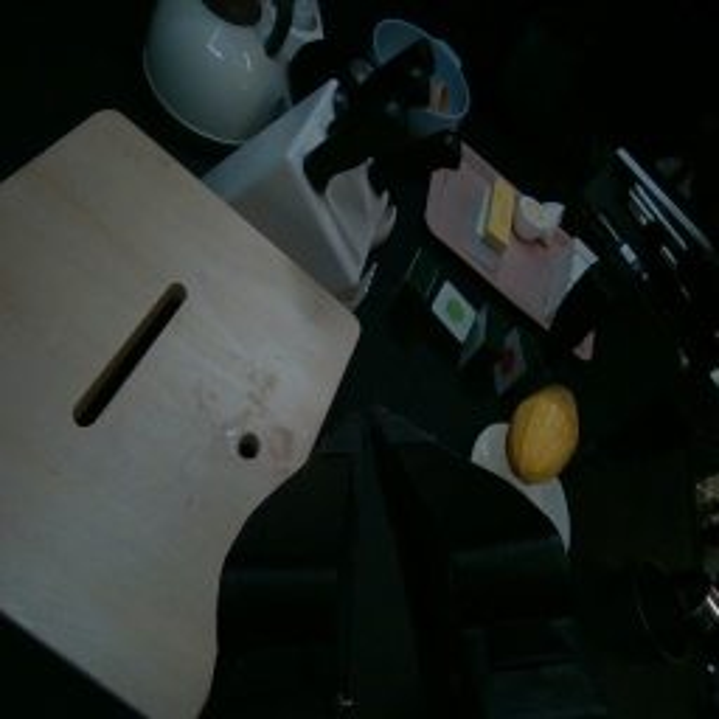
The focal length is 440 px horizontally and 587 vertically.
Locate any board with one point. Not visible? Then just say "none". <141, 425>
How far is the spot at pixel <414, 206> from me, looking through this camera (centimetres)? 49.9 centimetres
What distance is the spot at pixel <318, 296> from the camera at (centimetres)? 23.0 centimetres
